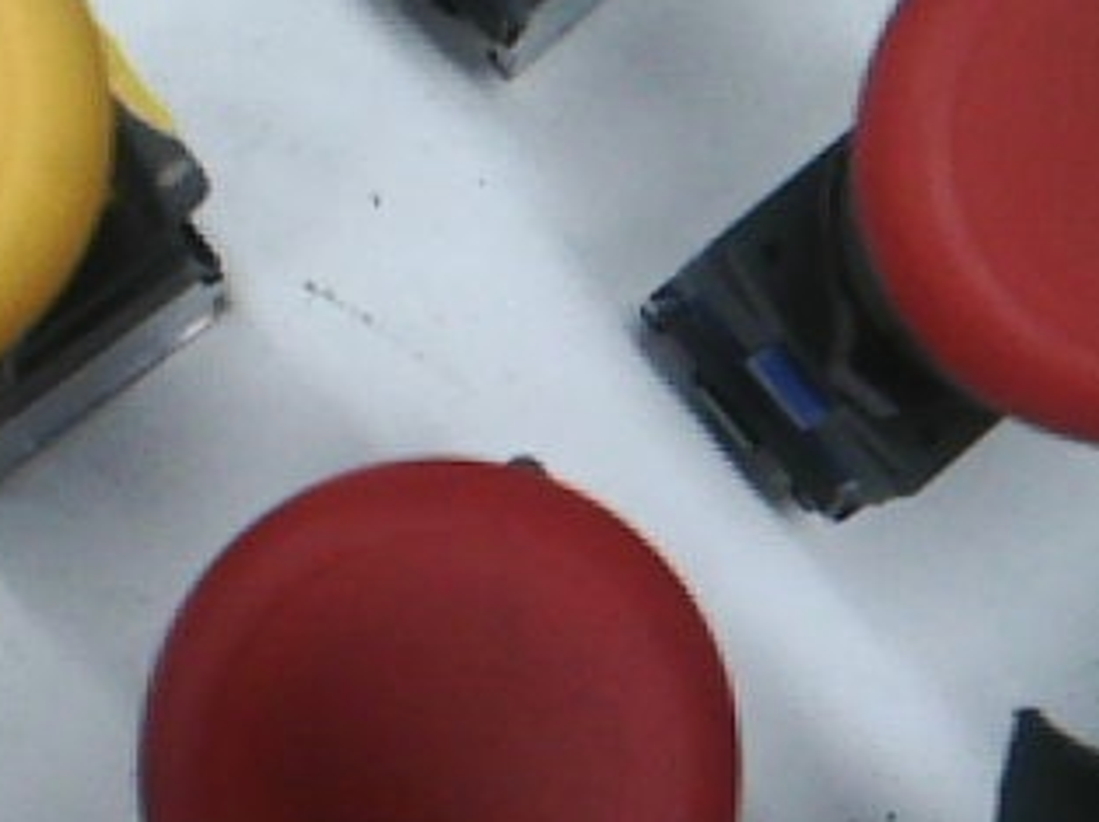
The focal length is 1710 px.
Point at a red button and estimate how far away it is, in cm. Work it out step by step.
Position in the image: (439, 743)
Edge pixels: (141, 766), (736, 766)
Span in the image = 736 - 141 = 595 px
True span ≈ 3.8 cm
Distance from the camera = focal length * true span / span in the image = 1710 * 3.8 / 595 = 10.9 cm
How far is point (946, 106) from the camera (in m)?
0.11
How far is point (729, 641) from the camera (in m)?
0.18
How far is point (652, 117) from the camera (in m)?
0.19
